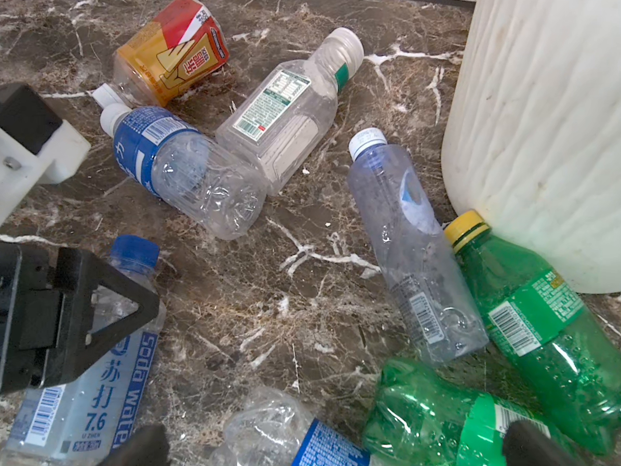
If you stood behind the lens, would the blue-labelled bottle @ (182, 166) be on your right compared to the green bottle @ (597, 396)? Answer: no
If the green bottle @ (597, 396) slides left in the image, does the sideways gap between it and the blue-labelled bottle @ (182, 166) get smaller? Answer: yes
